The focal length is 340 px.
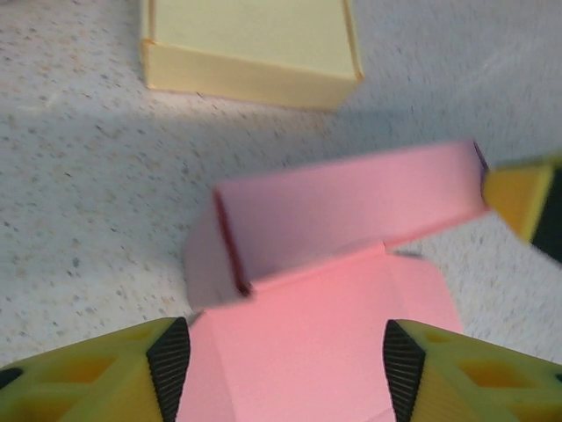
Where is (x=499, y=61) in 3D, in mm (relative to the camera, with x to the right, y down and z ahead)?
(252, -172, 390)

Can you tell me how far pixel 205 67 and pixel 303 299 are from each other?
16.7cm

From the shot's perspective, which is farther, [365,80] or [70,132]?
[365,80]

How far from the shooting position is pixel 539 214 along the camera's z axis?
0.475 ft

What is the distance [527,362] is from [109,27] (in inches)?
11.41

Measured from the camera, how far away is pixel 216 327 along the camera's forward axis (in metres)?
0.209

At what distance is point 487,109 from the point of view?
359mm

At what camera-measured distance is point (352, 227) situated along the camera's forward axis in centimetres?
13.9

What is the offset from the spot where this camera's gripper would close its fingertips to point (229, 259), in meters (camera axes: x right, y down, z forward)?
(-0.019, -0.017, 0.028)

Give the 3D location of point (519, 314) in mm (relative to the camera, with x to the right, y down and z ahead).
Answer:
(208, 90, 295)

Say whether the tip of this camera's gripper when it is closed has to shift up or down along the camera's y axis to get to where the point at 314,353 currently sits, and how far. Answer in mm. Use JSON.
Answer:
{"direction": "down", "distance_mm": 60}

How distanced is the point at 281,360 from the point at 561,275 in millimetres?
294

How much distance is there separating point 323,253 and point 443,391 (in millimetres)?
73

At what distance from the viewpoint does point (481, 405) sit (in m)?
0.053

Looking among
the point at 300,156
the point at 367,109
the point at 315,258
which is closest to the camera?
the point at 315,258

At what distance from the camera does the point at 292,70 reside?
0.233 meters

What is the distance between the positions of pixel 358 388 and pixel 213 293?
0.139 m

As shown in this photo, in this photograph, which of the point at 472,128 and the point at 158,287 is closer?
the point at 158,287

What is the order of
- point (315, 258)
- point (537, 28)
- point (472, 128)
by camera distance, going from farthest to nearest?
point (537, 28) > point (472, 128) > point (315, 258)

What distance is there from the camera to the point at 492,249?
305 mm

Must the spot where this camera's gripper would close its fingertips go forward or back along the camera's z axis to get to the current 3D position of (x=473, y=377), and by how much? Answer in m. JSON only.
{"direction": "back", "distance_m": 0.023}

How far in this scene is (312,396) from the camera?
0.216 metres

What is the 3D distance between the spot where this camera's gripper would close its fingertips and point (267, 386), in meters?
0.138

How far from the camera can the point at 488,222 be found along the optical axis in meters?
0.313

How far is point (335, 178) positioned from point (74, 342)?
0.536ft

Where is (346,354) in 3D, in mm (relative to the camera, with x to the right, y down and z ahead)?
(44, 98, 231)

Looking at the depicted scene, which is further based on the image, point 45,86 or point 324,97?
point 324,97
